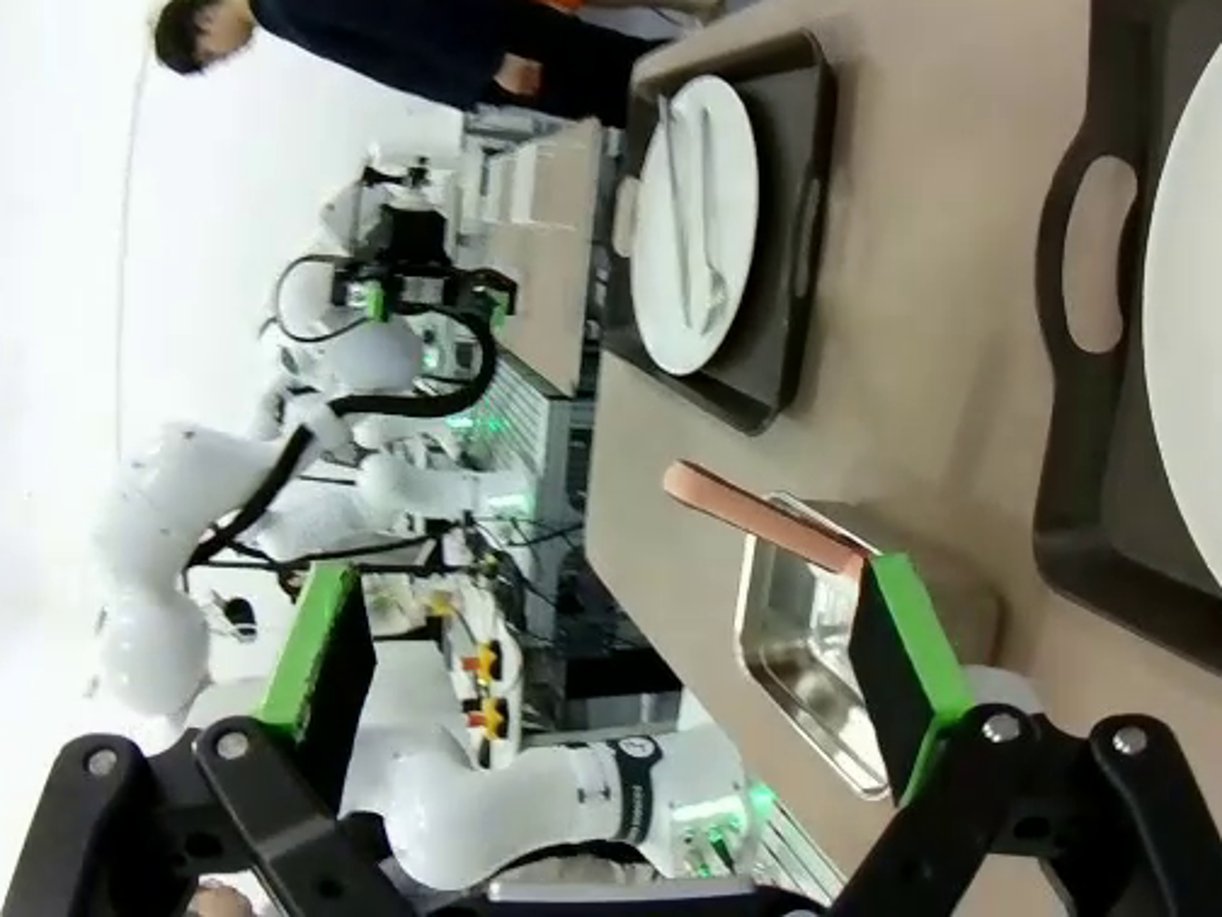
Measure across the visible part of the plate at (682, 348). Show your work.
Physical size ≈ 25.5 cm
Opposite edges: (682, 375), (709, 78)
Apparent size = √((709 - 682)² + (375 - 78)²) = 298 px
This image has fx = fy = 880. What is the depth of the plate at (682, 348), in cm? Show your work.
Distance = focal length · physical size / apparent size = 880 · 25.5 / 298 = 75.3 cm
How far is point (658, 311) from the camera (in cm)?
81.9
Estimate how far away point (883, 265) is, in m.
0.52
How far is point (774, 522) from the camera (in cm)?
41.0
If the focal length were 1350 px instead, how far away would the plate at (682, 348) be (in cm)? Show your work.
Distance = focal length · physical size / apparent size = 1350 · 25.5 / 298 = 115.5 cm
